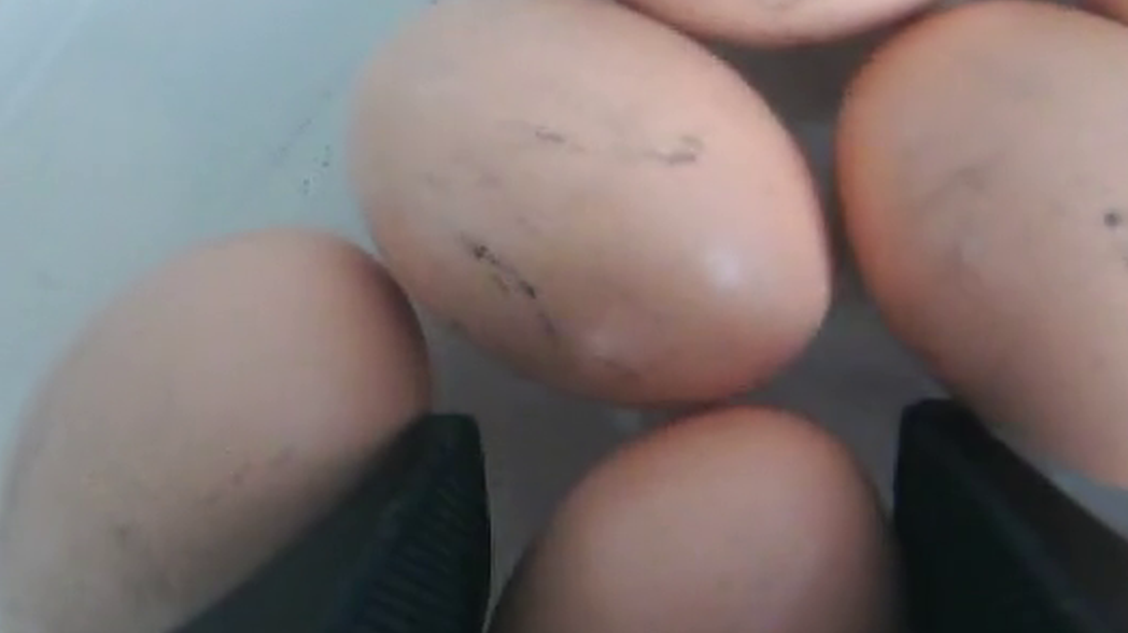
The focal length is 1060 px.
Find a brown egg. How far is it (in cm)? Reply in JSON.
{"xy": [705, 599], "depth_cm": 8.8}
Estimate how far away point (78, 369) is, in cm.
11.0
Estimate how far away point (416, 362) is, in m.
0.115
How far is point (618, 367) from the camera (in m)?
0.104
